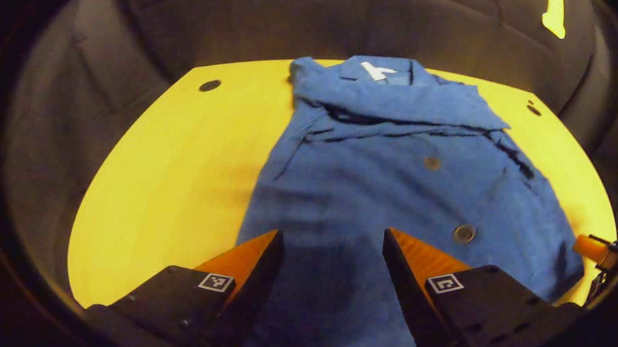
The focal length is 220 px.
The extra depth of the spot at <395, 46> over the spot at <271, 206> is 173 mm.
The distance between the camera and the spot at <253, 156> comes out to 278 mm.
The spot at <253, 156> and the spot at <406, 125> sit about 208 mm from each other.
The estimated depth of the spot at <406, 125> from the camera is 265 mm.
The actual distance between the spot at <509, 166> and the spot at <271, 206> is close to 306 mm.
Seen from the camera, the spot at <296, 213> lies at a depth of 209 mm.
